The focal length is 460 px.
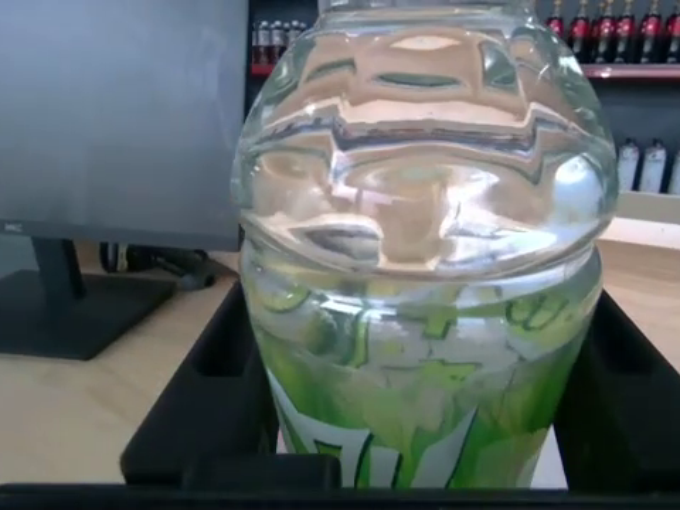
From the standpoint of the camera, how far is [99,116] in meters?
0.49

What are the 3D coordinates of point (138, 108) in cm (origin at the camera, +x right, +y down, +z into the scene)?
(-19.8, -14.5, 47.8)

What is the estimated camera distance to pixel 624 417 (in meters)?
0.07

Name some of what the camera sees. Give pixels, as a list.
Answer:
- bottle [428,242]

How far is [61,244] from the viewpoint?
1.781ft

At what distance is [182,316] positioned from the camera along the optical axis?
554 millimetres

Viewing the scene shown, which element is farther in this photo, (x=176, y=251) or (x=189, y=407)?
(x=176, y=251)

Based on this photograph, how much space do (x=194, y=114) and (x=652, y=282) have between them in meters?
0.47

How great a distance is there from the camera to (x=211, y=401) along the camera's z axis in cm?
7.9

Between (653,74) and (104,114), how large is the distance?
1457 millimetres

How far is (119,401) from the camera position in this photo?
0.41m

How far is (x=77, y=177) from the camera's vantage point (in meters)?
0.50

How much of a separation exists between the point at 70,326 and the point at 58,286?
0.243ft

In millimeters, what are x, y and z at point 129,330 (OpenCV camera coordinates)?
(-227, 82, 527)

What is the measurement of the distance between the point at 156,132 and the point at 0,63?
170 mm

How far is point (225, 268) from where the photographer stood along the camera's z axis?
2.146 ft

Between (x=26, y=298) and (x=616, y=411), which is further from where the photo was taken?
(x=26, y=298)

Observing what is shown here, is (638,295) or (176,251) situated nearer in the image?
(638,295)
